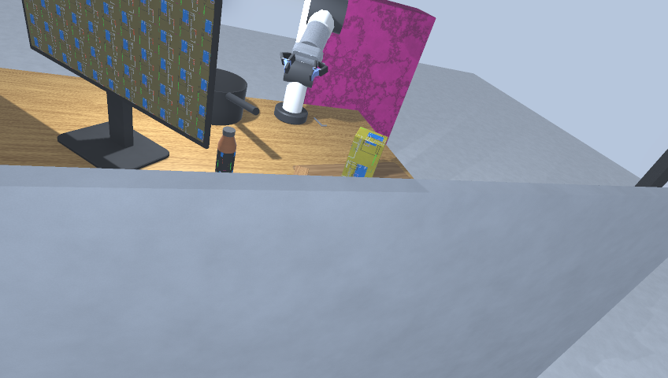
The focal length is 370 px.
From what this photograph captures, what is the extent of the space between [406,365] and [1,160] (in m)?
0.930

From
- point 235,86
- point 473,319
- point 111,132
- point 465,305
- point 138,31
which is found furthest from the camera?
point 235,86

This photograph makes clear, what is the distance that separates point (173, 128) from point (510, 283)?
712 millimetres

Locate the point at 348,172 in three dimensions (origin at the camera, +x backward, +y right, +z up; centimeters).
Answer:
(-99.8, 3.9, 4.4)

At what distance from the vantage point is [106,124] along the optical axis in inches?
39.46

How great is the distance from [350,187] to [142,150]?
838 mm

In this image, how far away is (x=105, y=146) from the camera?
926mm

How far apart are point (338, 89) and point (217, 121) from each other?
1.276m

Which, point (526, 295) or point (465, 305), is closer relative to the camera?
point (465, 305)

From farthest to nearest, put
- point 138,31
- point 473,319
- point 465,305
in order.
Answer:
1. point 138,31
2. point 473,319
3. point 465,305

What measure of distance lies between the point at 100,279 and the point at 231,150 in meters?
0.681

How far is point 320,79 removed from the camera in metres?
2.235

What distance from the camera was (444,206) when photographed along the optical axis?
0.337 meters

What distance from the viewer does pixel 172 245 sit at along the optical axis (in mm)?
261

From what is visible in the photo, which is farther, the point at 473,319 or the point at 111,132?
the point at 111,132

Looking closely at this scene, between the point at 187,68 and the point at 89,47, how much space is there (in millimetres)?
303

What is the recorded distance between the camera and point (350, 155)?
97.1 centimetres

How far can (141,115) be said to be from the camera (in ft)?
3.635

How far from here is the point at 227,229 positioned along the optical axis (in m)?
0.269

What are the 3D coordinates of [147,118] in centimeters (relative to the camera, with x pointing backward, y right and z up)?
(-110.3, -55.7, 21.1)

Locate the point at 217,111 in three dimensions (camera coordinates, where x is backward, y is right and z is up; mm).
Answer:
(-1151, -363, 242)

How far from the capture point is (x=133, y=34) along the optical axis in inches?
29.51
